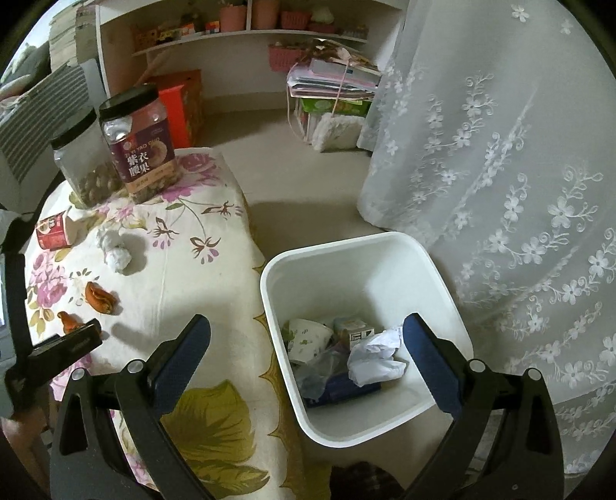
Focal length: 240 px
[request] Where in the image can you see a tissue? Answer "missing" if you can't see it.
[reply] (115, 251)
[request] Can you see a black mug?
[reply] No.
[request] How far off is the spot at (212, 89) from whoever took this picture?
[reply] 878mm.
